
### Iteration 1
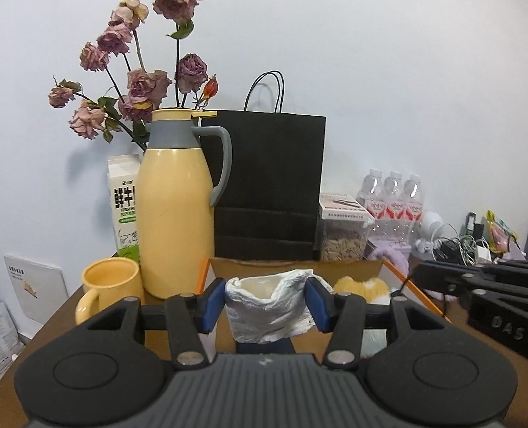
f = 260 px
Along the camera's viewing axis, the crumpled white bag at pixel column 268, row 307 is 5.1 in out.
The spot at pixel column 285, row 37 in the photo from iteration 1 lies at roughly 20.7 in from the camera.

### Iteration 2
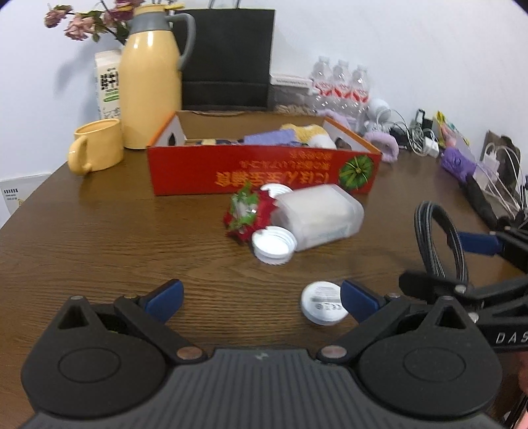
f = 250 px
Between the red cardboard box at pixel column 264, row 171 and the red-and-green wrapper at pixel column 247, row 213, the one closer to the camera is the red-and-green wrapper.
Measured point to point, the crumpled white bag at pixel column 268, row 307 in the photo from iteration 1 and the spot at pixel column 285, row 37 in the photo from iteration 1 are 24.7 in apart.
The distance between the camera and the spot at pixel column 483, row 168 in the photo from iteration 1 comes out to 24.0 in.
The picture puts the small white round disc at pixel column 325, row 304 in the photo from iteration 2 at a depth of 7.2 in.
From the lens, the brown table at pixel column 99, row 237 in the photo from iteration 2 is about 9.2 in away.
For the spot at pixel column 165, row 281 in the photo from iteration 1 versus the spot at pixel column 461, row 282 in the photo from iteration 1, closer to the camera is the spot at pixel column 461, row 282 in the photo from iteration 1.
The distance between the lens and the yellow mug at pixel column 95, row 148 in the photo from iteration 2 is 13.5 in.
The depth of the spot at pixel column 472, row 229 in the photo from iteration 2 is 12.5 in.
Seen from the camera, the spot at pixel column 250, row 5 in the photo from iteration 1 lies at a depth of 19.5 in.
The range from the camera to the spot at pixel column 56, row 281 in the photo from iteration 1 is 27.3 in.
